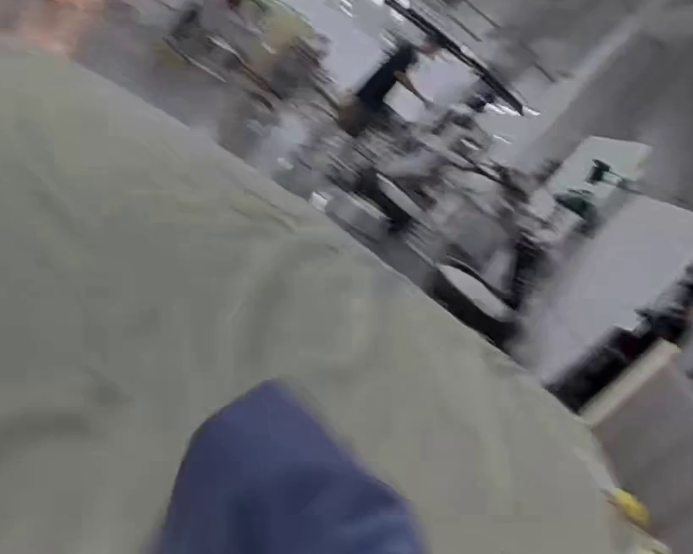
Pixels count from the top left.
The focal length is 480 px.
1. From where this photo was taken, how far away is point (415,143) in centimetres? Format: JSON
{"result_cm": 422.5}
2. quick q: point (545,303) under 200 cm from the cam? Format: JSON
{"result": false}
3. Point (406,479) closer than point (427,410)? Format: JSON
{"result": true}
